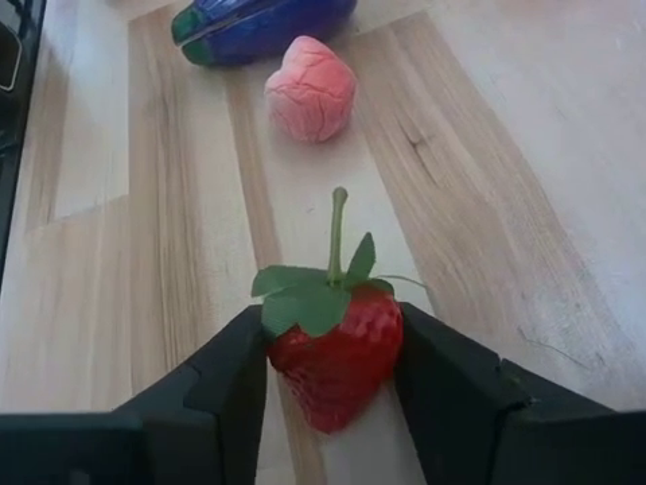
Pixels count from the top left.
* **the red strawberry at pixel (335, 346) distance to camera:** 3.6 inches
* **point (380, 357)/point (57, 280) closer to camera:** Point (380, 357)
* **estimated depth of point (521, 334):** 4.2 inches
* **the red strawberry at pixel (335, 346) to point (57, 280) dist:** 4.4 inches
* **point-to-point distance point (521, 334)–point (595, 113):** 2.7 inches
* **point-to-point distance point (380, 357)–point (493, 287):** 1.6 inches
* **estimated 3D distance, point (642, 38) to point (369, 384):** 5.2 inches
